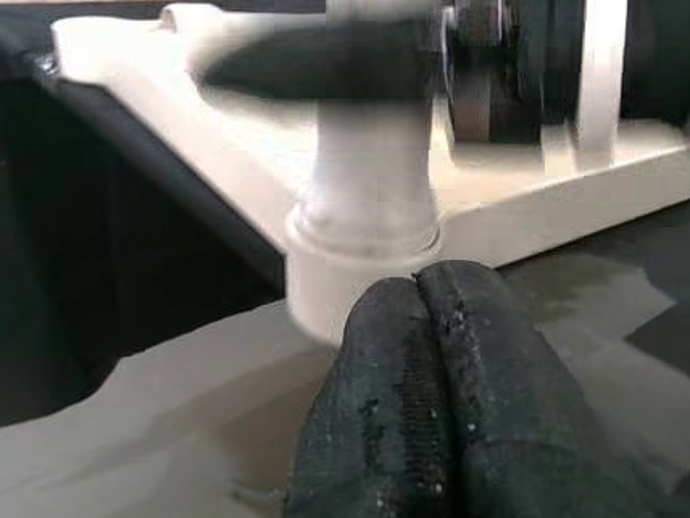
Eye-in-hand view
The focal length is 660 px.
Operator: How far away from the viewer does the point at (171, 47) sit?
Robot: Looks like 16.6 in.
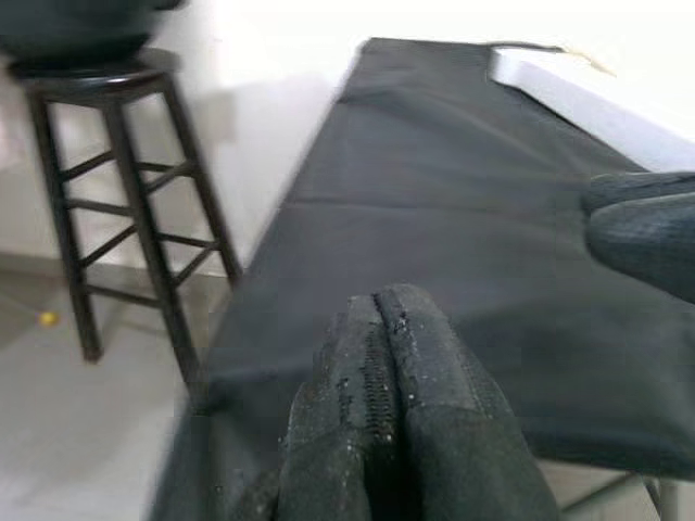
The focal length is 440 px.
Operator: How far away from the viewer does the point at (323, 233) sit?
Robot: Looks like 9.8 in.
